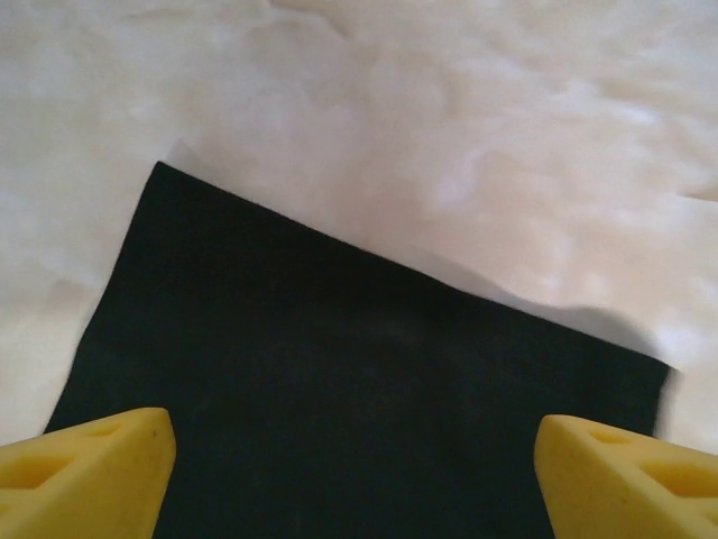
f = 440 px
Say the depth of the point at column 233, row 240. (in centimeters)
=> 14.0cm
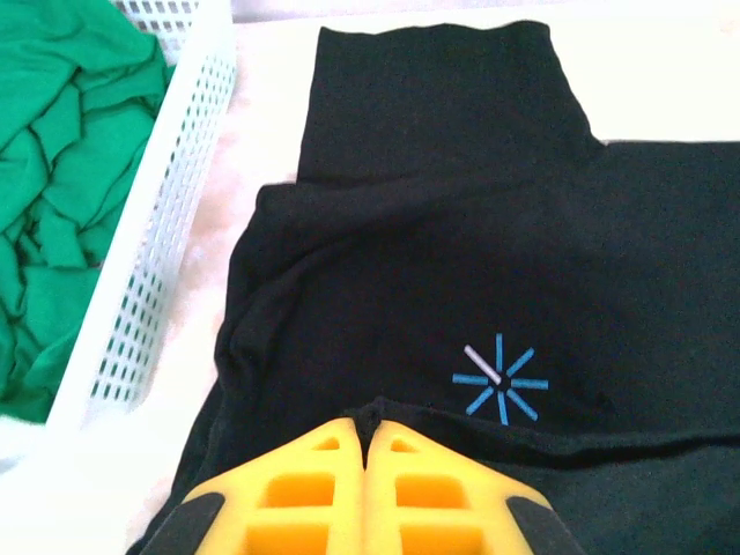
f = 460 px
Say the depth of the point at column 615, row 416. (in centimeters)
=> 24.8cm
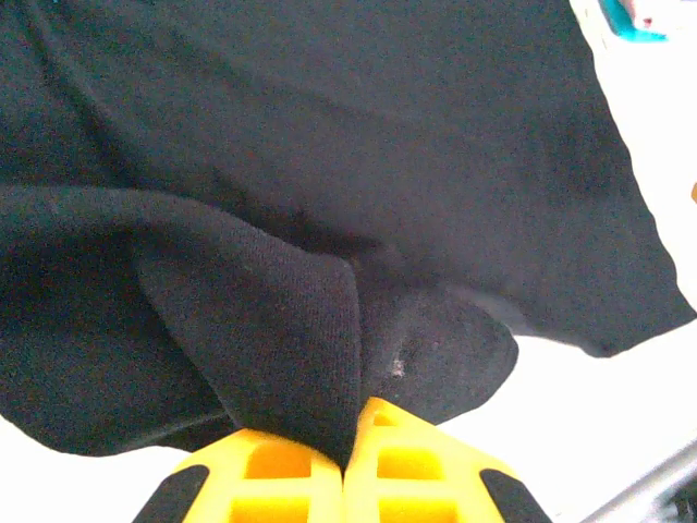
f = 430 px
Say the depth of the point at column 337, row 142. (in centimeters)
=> 30.5cm
